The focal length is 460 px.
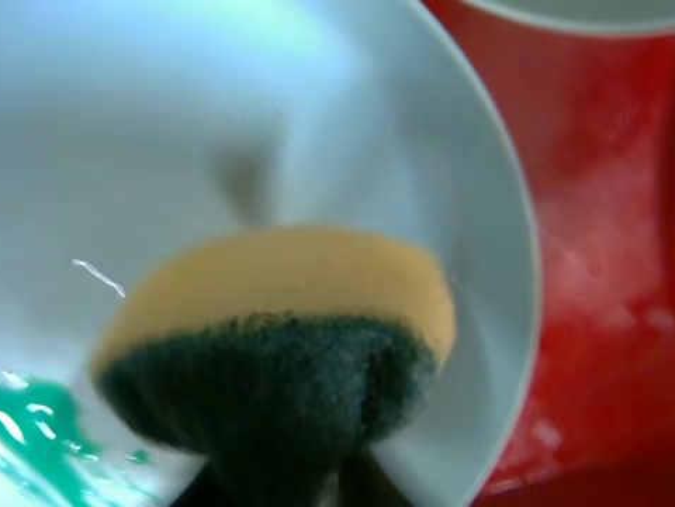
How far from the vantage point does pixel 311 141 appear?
10.2 centimetres

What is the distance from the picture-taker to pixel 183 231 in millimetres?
102

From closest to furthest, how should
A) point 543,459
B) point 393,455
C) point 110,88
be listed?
point 110,88, point 393,455, point 543,459

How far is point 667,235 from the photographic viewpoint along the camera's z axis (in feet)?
0.449

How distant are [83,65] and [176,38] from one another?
1.9cm

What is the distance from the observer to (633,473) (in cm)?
16.3

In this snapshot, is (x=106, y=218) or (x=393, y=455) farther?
(x=393, y=455)

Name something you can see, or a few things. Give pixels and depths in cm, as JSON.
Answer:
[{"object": "pale blue plate", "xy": [56, 169], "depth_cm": 9.1}]

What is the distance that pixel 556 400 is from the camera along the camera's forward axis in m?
0.149

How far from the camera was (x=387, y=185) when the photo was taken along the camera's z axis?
11.0 centimetres

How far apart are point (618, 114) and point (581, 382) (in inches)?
3.15

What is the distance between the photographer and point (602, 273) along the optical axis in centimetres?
13.6

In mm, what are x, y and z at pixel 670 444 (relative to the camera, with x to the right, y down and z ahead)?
(114, 66, 167)

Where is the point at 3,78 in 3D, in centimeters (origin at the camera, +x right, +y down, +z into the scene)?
(-6.5, -3.4, 8.3)

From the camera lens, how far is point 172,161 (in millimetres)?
96

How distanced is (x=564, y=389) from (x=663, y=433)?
4.8cm

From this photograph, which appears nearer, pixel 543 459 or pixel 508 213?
pixel 508 213

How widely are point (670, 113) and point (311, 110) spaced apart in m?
0.093
